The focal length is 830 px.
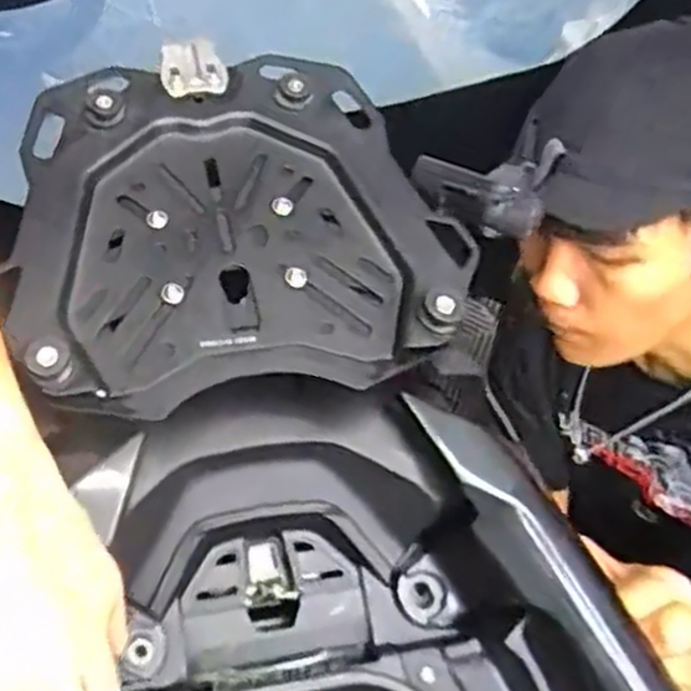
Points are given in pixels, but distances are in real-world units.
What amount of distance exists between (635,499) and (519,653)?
0.420 meters

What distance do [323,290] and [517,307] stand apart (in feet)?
1.279

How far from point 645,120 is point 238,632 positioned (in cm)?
45.5

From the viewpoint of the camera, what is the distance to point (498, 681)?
528 millimetres

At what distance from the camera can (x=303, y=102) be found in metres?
0.565

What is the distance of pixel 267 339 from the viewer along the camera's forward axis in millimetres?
486

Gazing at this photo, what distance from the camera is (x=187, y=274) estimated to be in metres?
0.502

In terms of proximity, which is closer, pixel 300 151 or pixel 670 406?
pixel 300 151

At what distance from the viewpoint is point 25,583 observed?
1.262 feet

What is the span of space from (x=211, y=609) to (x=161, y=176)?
0.271 metres

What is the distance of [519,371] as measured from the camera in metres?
0.911

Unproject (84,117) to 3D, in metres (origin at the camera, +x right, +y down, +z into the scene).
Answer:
(-0.174, -0.152, 0.525)

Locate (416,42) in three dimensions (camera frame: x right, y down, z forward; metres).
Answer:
(0.204, -0.873, 2.361)

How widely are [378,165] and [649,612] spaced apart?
1.007 ft

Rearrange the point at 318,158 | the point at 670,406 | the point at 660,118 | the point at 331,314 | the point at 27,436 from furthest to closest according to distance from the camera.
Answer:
the point at 670,406 > the point at 660,118 > the point at 318,158 > the point at 331,314 > the point at 27,436

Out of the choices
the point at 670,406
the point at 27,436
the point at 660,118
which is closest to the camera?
the point at 27,436

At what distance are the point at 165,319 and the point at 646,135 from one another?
15.16 inches

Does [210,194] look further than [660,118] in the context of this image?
No

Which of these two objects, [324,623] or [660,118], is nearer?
[324,623]

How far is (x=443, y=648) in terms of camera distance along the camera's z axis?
1.729 ft

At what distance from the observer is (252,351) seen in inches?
18.93

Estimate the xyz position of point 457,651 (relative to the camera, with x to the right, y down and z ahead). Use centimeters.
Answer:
(6.2, 17.6, 52.9)

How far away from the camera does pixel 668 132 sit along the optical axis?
0.632m
